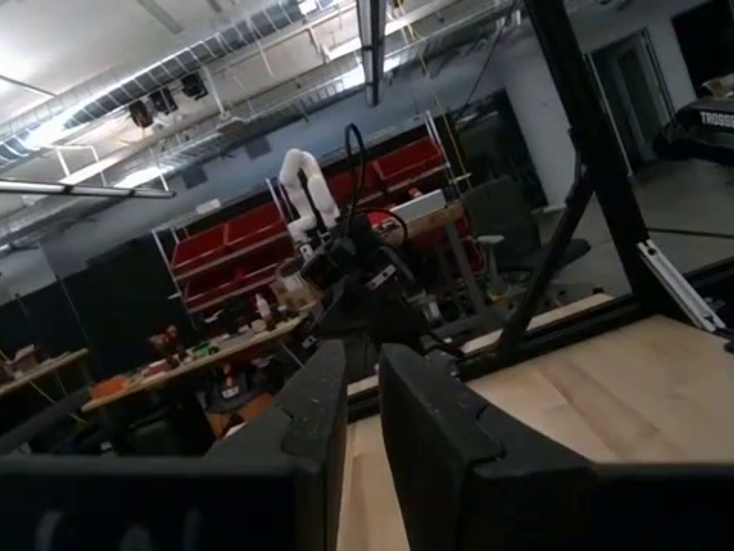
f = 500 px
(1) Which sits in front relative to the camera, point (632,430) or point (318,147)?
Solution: Point (632,430).
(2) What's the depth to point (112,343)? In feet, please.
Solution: 11.8 ft.
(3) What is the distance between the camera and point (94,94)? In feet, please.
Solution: 11.8 ft.
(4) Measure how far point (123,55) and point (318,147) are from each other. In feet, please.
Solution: 5.9 ft.
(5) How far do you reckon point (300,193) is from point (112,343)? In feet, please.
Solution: 6.5 ft.
